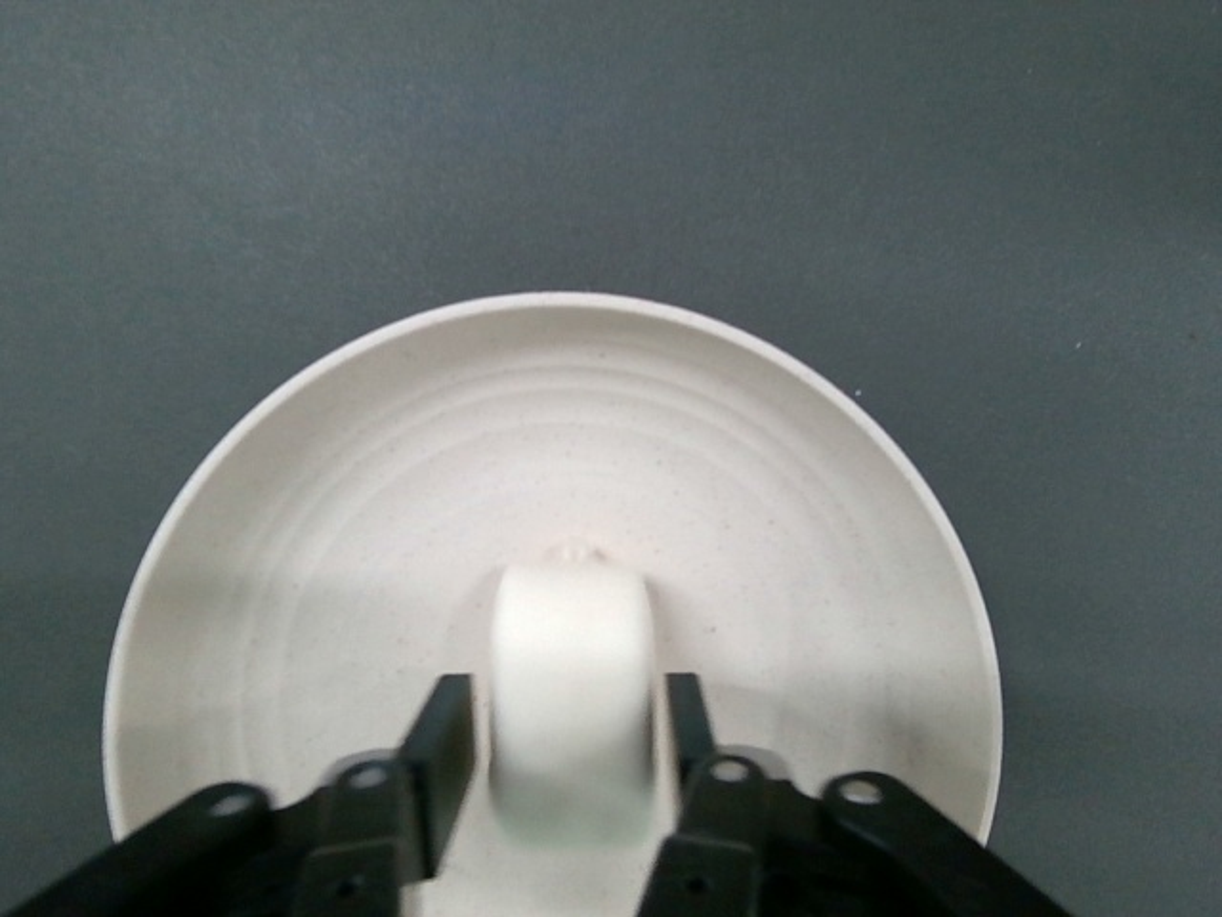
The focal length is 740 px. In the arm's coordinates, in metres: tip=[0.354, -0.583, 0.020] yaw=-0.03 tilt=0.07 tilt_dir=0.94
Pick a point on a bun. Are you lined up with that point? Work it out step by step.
Bun: at (573, 669)
Going straight down, the gripper lands at: (570, 746)
Gap right in the picture ≈ 0.000 m
Gap up in the picture ≈ 0.020 m
Picture right, in the arm's axes = (cos(yaw), sin(yaw)) = (cos(-0.03), sin(-0.03)) = (1.000, -0.030)
Picture up, in the arm's axes = (-sin(yaw), cos(yaw)) = (0.030, 1.000)
Move = gap right × picture right + gap up × picture up = 0.000 × (1.000, -0.030) + 0.020 × (0.030, 1.000) = (0.001, 0.020) m
Goal = tip + move = (0.354, -0.583) + (0.001, 0.020) = (0.355, -0.563) m
Length of the move = √(0.001² + 0.020²) = 0.02002 m
Lined up (within 0.02 m)? 0.02002 ≥ 0.02, so no
